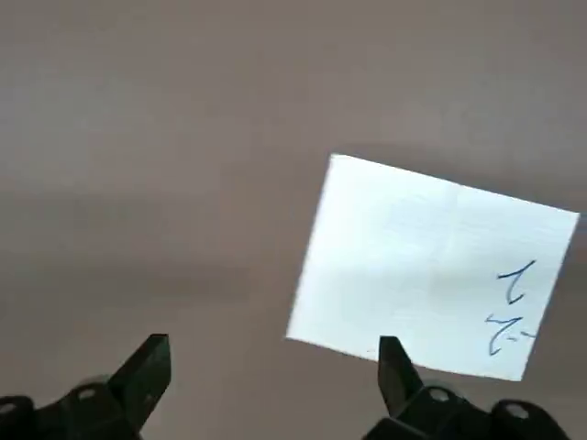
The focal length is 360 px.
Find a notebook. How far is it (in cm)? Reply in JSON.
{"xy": [432, 260], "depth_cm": 38.4}
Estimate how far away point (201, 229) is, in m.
0.375
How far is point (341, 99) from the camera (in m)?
0.358
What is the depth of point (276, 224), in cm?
37.7
